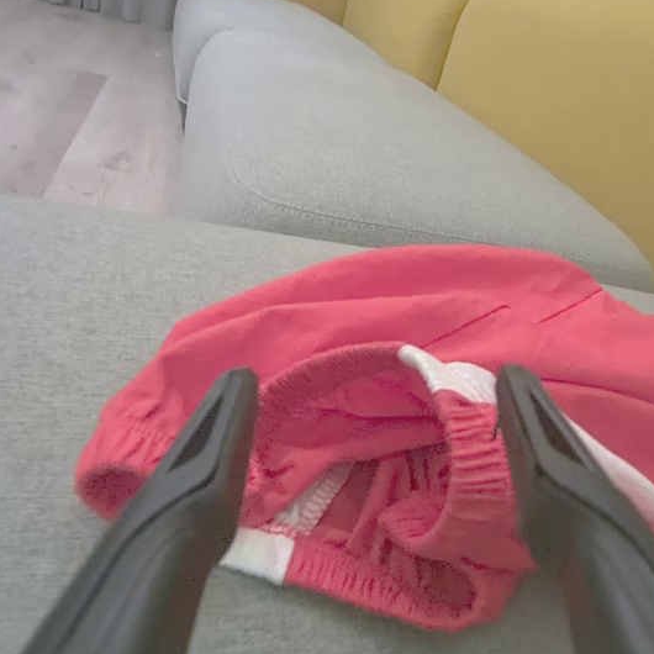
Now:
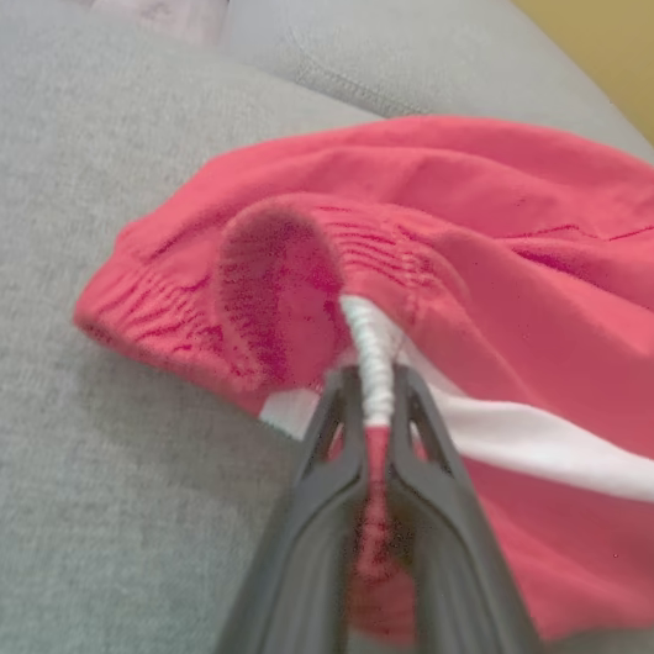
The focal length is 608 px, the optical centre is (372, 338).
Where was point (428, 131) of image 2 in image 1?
[338, 273]
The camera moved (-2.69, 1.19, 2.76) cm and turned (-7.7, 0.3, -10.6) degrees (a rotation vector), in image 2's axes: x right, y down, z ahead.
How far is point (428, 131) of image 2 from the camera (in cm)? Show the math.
Same point in image 1: (338, 273)
Lens distortion: small
With the camera's turn undone = (338, 273) rotated by (7.7, -0.3, 10.6) degrees = (354, 183)
Shift in x = 354 - 428 = -74 px
Pixels from centre = 354 - 372 = -18 px
Depth = (focal length * move right - pixels from centre * move ahead) / shift = (608 * (-2.69) - (-18) * 2.76) / (-74) = (-1635.52 - (-49.68)) / (-74) = -1585.84 / (-74) = 21.4 cm
